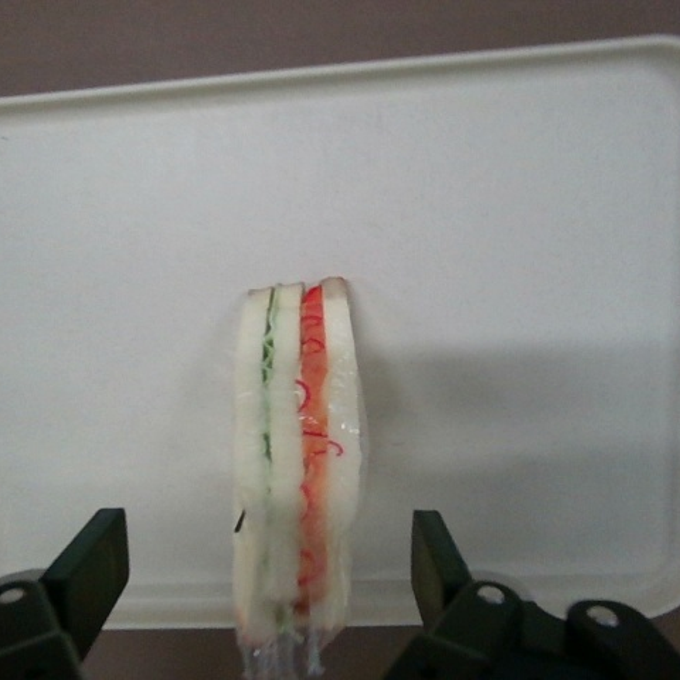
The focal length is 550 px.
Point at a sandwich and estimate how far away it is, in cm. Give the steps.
Location: (295, 468)
Edges: (234, 478), (360, 478)
Size in pixels = 360 - 234 = 126 px
Actual size ~ 4.6 cm
Distance = focal length * actual size / size in pixels = 550 * 4.6 / 126 = 20.1 cm
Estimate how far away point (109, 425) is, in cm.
27.8
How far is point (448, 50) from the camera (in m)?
0.239
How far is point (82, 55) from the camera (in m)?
0.250
